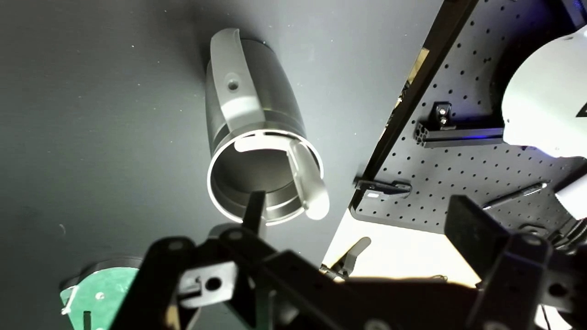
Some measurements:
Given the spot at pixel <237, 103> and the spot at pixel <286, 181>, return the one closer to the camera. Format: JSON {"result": "spot at pixel <237, 103>"}
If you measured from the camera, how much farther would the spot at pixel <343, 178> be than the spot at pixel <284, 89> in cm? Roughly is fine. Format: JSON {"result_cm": 26}
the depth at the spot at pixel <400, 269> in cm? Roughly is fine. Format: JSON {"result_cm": 206}
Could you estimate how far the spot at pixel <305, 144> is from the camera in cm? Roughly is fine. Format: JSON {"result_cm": 23}
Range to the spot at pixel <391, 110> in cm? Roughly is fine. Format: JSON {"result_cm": 50}
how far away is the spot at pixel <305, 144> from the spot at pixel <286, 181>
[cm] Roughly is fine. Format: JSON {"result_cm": 5}
